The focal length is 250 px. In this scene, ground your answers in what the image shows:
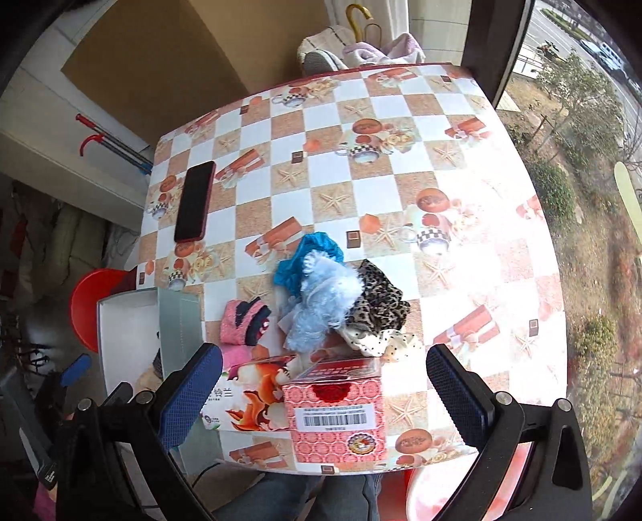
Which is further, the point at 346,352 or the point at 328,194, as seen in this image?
the point at 328,194

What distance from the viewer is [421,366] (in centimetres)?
29.6

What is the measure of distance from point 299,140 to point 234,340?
0.344 m

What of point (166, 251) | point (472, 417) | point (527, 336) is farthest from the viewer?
point (166, 251)

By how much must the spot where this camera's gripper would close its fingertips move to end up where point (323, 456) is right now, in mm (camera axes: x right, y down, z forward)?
(-1, 113, 33)

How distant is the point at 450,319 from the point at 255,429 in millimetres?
291

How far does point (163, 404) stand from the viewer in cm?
6.1

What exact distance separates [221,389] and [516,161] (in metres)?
0.591

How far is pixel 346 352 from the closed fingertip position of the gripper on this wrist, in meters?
0.203

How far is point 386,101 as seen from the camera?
0.370 meters

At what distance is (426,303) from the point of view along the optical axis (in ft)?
1.012

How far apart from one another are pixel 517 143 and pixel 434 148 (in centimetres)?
117.2

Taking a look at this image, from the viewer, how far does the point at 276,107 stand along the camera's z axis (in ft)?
1.350

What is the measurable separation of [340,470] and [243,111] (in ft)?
2.237

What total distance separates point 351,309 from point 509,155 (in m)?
0.393

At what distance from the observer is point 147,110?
0.591m

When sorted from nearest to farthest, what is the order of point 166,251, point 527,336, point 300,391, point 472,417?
point 472,417 < point 300,391 < point 527,336 < point 166,251

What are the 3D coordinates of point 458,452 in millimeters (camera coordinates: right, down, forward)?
(196, 260, 248)

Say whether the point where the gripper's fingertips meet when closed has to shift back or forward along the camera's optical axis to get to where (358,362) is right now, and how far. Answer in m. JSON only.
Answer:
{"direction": "forward", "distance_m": 0.114}

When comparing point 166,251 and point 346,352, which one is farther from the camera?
point 166,251

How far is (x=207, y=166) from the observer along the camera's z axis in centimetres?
41.0

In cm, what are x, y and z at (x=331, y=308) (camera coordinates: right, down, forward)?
(0.9, 3.7, 26.0)

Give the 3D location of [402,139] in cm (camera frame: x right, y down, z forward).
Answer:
(13.1, -22.5, 35.4)

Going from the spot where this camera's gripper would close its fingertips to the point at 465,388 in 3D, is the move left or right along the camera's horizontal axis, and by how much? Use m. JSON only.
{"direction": "right", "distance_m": 0.048}

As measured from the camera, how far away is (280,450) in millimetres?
301

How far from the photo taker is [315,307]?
0.267m

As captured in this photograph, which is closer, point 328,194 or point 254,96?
point 328,194
